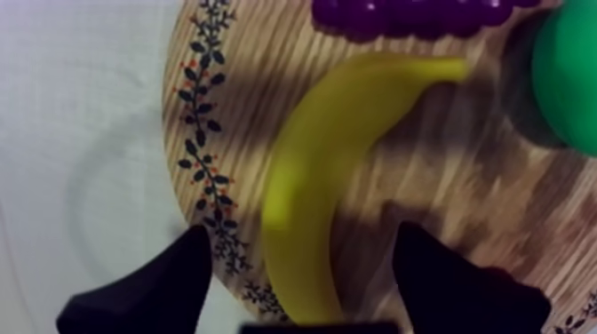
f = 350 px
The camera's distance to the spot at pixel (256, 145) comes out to 17 cm.
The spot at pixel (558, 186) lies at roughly 15 cm from the camera.
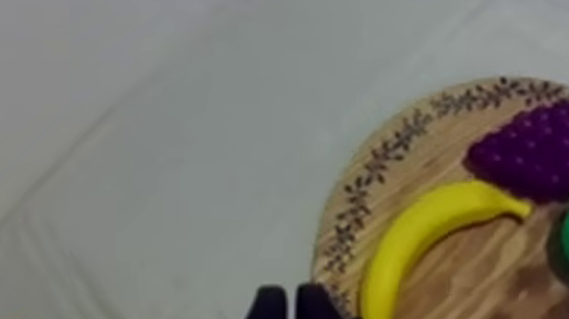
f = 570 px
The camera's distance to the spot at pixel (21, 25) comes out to 45 cm.
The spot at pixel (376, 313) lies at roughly 40 cm from the camera.
